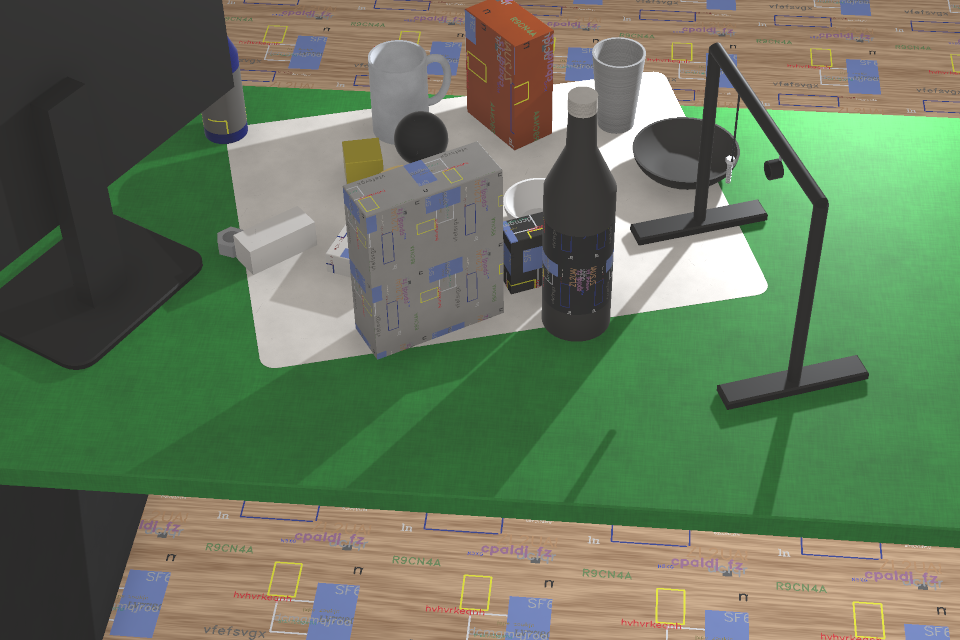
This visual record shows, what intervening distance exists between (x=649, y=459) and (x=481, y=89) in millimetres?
598

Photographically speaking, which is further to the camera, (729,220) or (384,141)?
(384,141)

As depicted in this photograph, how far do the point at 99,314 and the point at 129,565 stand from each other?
32.32 inches

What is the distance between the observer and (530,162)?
6.789 ft

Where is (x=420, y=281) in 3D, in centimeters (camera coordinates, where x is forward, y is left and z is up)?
(177.7, 6.3, 4.1)

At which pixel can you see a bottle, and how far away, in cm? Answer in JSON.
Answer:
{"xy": [578, 229], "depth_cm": 172.8}

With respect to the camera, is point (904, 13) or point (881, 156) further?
point (904, 13)

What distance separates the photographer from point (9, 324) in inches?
73.11

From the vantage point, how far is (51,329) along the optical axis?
185.0 centimetres

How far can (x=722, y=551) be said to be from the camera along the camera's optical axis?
2.585m

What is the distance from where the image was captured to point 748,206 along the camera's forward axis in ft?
6.503

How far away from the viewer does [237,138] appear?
2107 mm

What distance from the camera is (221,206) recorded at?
2017mm

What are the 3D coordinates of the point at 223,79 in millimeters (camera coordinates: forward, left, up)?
(1969, 300, 281)

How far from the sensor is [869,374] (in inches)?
70.62

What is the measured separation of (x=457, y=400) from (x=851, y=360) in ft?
1.384

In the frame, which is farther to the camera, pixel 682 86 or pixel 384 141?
pixel 682 86

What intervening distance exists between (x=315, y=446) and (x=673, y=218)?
0.524 metres

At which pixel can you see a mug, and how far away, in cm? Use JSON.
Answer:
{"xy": [401, 84], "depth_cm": 203.6}
